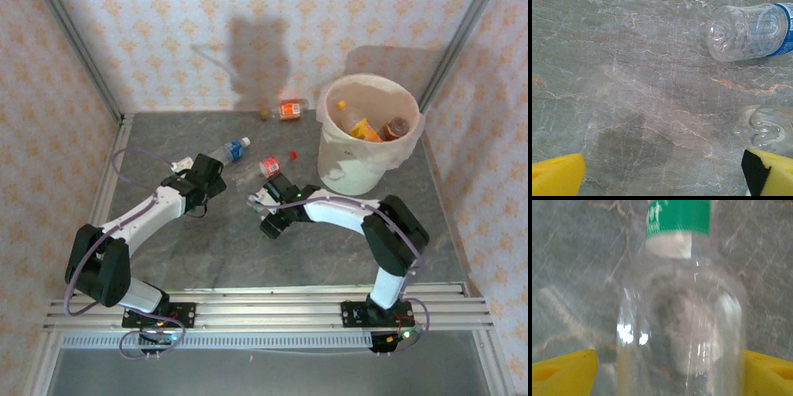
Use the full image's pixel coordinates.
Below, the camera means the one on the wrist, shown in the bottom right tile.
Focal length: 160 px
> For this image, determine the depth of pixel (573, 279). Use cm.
Around 11.6 cm.
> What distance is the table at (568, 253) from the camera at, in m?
Around 0.115 m.
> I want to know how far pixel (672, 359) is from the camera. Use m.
Around 0.123 m.
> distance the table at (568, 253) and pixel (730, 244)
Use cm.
Around 12.0 cm.
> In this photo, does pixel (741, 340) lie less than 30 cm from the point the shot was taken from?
Yes.
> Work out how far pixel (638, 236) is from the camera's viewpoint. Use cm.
Around 11.7 cm.
